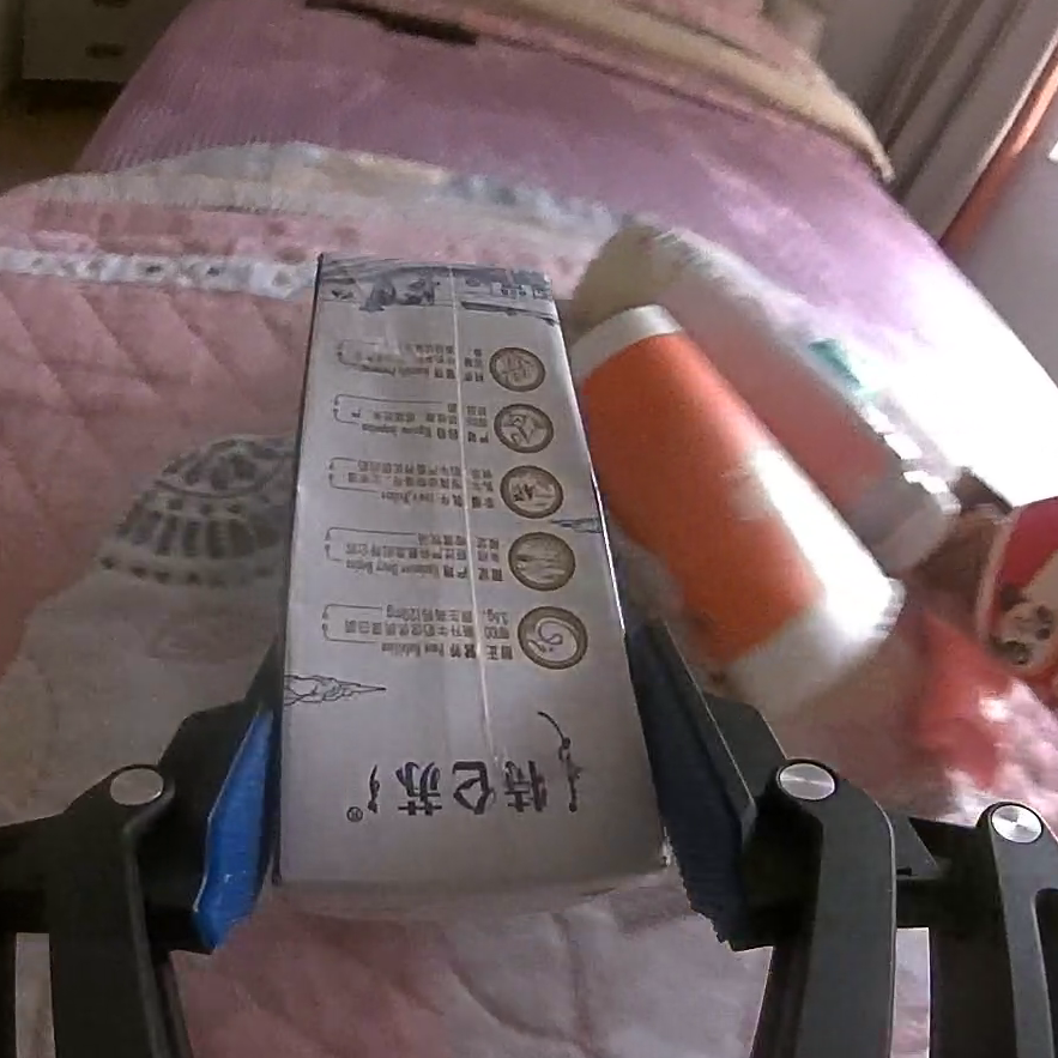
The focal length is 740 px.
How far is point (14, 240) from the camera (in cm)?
22.3
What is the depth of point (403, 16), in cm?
121.4
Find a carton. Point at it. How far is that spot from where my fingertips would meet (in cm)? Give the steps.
Where the fingertips would meet: pixel (476, 654), depth ≈ 13.1 cm
Carton: pixel (459, 614), depth ≈ 11.0 cm
Ahead = object depth - fingertip depth = 11.0 - 13.1 = -2.1 cm
Right of the fingertips ≈ -0.3 cm
Down from the fingertips ≈ -1.2 cm
Distance = √(ahead² + right² + down²) = √((-2.1)² + (-0.3)² + (-1.2)²) = 2.4 cm
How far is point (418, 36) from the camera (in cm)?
116.2
